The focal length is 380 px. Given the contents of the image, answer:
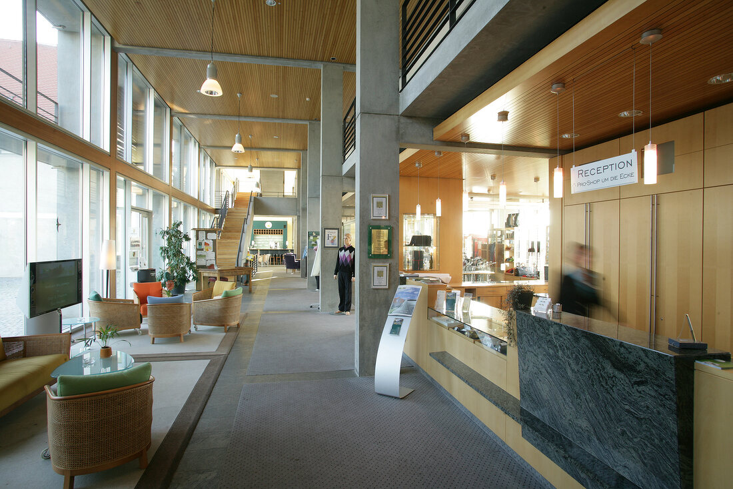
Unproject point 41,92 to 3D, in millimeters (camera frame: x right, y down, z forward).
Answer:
(-5128, -2398, 6043)

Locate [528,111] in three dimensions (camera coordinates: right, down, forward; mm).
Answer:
(1898, -1558, 4496)

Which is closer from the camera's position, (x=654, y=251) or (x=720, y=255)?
(x=720, y=255)

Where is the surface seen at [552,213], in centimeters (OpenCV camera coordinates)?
(326, -54, 673)

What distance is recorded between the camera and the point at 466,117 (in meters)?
4.54

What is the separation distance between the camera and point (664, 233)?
185 inches

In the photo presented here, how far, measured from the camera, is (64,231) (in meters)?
6.77

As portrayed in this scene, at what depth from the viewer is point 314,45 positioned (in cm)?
840

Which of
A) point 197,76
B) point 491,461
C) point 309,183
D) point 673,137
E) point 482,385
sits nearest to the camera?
point 491,461

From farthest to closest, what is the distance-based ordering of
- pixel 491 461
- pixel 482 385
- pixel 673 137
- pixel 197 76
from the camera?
pixel 197 76, pixel 673 137, pixel 482 385, pixel 491 461

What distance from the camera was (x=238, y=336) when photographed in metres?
7.01

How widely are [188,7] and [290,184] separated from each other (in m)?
24.0

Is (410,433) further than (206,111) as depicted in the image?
No

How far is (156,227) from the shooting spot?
12266 mm

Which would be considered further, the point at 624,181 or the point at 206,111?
the point at 206,111

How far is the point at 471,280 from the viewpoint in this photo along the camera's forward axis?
33.7 ft

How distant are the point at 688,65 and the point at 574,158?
3.11m

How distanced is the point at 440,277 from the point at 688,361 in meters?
6.49

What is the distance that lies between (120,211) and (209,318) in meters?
3.96

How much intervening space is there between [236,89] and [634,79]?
1006 centimetres

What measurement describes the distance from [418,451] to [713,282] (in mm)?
3703

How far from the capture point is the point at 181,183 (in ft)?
47.2

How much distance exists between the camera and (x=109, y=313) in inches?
262
